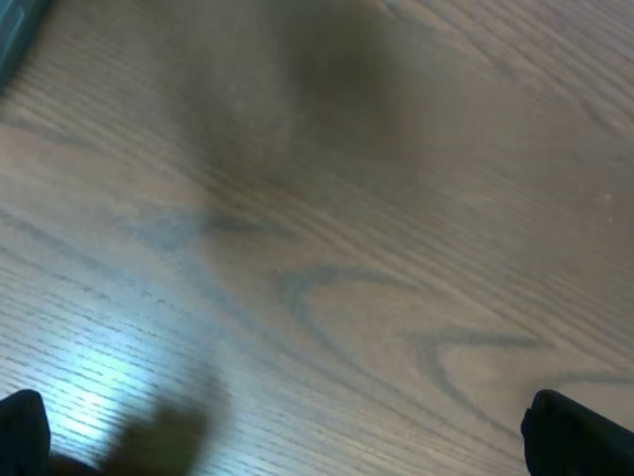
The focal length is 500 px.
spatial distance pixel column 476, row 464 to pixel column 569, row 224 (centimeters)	20
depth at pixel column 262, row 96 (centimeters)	34
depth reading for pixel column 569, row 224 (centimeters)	41
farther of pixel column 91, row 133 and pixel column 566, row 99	pixel column 566, row 99
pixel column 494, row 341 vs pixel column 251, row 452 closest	pixel column 251, row 452
